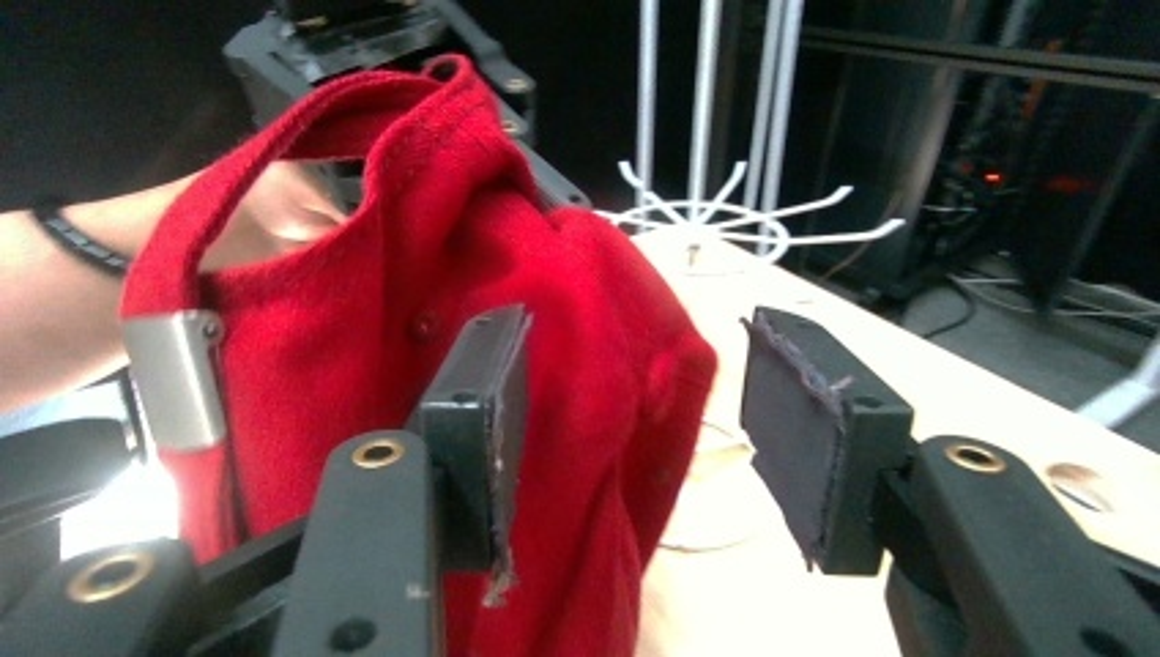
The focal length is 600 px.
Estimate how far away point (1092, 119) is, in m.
1.49
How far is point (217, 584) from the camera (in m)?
0.06
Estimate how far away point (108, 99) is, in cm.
86.4
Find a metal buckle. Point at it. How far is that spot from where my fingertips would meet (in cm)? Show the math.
Where the fingertips would meet: pixel (626, 362), depth: about 11.2 cm
Metal buckle: pixel (170, 376), depth: about 11.9 cm
Ahead = object depth - fingertip depth = 11.9 - 11.2 = 0.7 cm
Right of the fingertips: about -9.1 cm
Down from the fingertips: about 0.3 cm
Distance = sqrt(ahead^2 + right^2 + down^2) = sqrt(0.7^2 + (-9.1)^2 + 0.3^2) = 9.1 cm
